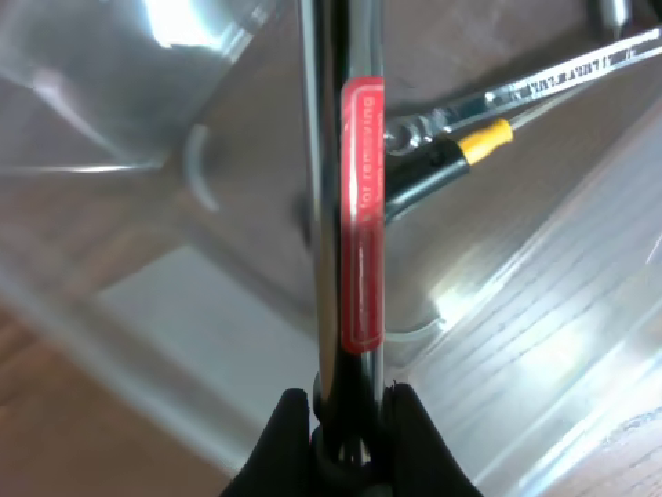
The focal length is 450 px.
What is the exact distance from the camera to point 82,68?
210 millimetres

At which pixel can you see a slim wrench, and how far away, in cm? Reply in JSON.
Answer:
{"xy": [586, 69], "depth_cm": 17.4}

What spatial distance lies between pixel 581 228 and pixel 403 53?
0.116 m

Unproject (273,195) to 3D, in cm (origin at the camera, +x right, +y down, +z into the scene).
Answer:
(-2.6, -2.5, 21.3)

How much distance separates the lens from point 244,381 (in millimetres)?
233

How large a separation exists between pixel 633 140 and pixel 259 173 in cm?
17.3

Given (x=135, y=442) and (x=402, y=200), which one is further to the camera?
(x=135, y=442)

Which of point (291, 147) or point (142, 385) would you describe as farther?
point (142, 385)

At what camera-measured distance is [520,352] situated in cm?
21.8

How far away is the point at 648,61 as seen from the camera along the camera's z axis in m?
0.186

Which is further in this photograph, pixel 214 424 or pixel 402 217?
pixel 214 424

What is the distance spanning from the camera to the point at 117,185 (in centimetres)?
22.0

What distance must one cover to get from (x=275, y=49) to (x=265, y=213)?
0.074m

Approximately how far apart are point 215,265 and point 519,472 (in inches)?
7.56

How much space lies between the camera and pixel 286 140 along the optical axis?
0.208 metres

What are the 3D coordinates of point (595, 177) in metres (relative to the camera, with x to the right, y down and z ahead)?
(0.123, -0.033, 0.198)

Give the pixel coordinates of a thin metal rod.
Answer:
(360, 207)

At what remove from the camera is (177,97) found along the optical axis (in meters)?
0.209

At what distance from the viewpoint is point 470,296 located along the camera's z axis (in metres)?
0.214
